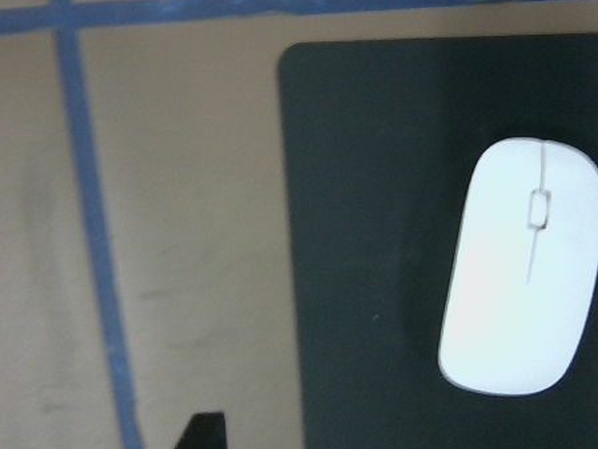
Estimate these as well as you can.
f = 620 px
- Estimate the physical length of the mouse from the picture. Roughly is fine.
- approximately 11 centimeters
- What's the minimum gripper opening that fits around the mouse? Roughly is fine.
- approximately 6 centimeters
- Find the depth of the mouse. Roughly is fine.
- approximately 25 centimeters
